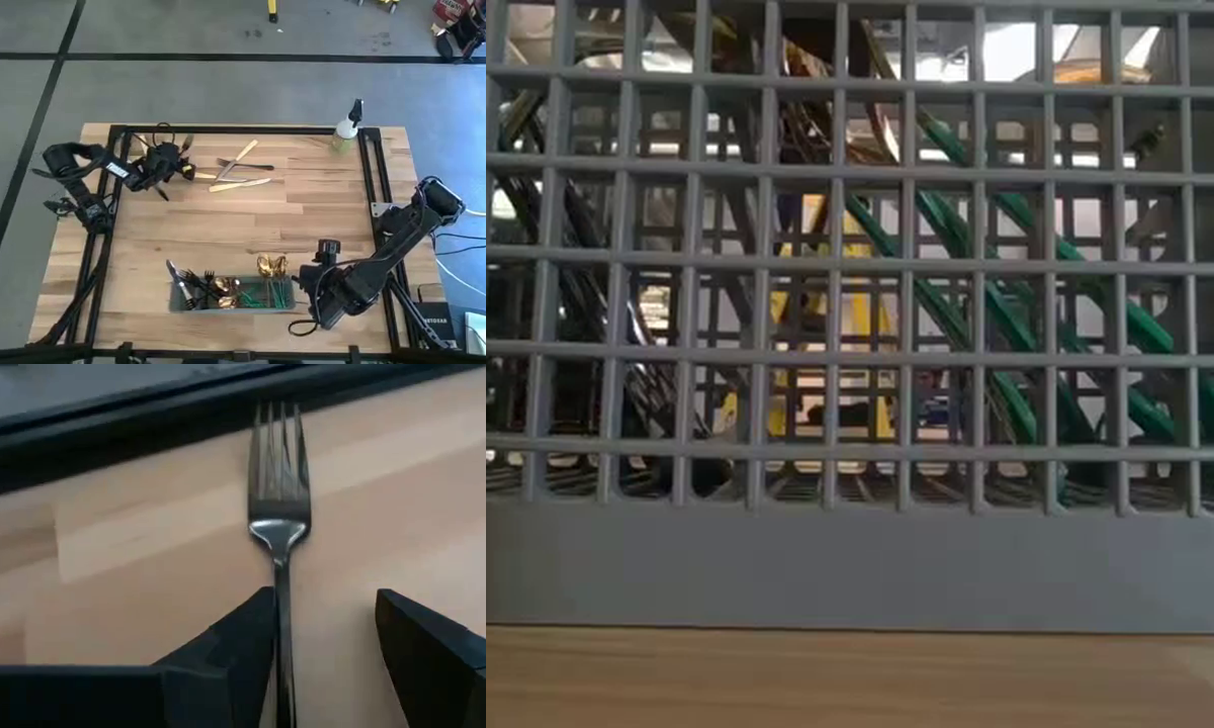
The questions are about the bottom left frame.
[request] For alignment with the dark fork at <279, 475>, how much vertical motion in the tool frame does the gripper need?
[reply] Up: 3.8 centimetres.
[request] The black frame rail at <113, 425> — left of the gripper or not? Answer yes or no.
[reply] Yes.
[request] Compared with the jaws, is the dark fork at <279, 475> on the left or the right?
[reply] Left.
